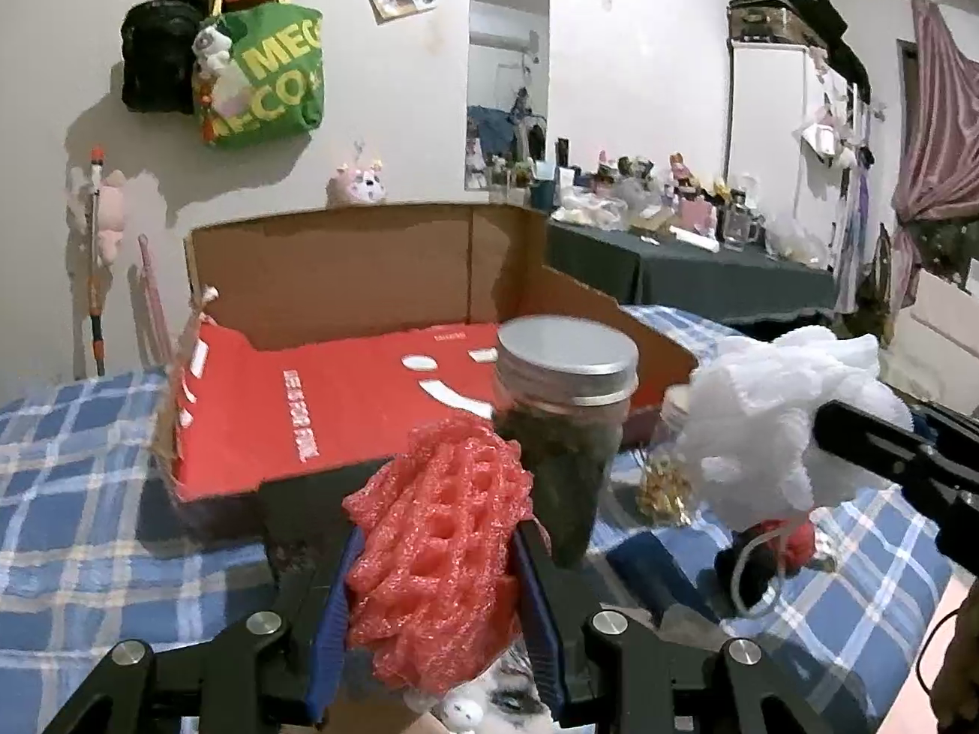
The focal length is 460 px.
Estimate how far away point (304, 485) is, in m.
0.185
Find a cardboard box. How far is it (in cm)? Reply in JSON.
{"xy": [343, 274], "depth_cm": 43.4}
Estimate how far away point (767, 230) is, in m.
1.242
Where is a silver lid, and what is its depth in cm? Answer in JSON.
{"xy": [551, 358], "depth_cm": 15.9}
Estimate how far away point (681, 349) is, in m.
0.308
